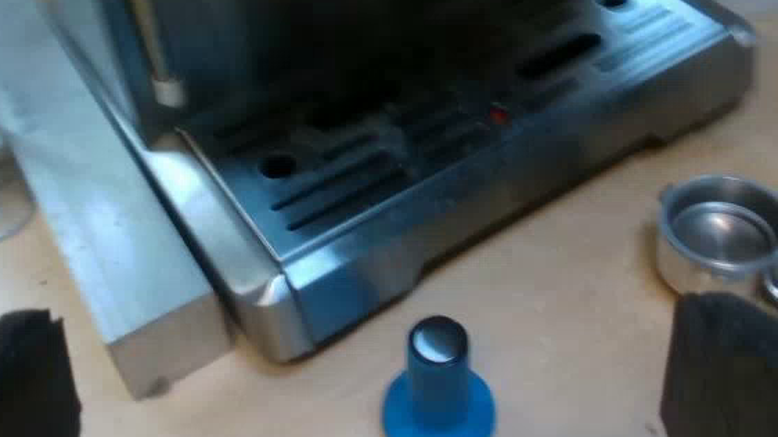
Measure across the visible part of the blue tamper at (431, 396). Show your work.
Actual size ≈ 4.7 cm
Edges: (382, 417), (479, 377)
Apparent size = √((479 − 382)² + (417 − 377)²) = 105 px
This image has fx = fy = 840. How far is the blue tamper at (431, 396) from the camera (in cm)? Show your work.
Depth = focal length × actual size ÷ apparent size = 840 × 4.7 ÷ 105 = 37.6 cm
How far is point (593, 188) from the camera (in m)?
0.465
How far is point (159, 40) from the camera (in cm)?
40.1
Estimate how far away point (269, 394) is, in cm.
39.6
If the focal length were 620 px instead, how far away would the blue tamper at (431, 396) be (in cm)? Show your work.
Depth = focal length × actual size ÷ apparent size = 620 × 4.7 ÷ 105 = 27.8 cm
